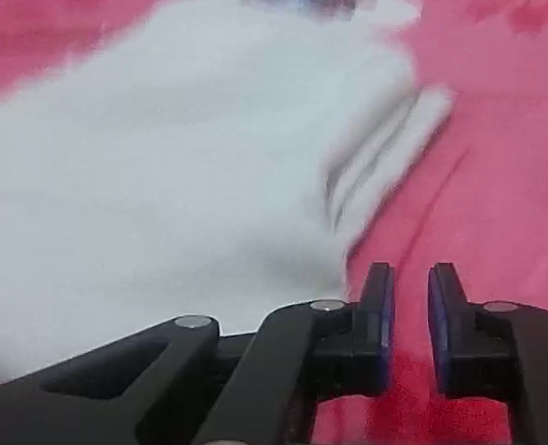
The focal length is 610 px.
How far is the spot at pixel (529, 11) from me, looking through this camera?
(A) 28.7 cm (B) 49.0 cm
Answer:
(B) 49.0 cm
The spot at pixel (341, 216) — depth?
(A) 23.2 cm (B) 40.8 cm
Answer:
(A) 23.2 cm
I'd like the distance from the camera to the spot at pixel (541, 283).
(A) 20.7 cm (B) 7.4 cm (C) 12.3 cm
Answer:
(A) 20.7 cm
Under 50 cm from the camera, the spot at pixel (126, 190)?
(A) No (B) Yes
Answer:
(B) Yes
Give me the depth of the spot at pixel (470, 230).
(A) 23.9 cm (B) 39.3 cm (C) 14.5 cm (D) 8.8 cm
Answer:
(A) 23.9 cm
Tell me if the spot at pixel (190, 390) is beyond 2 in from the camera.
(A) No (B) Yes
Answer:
(B) Yes
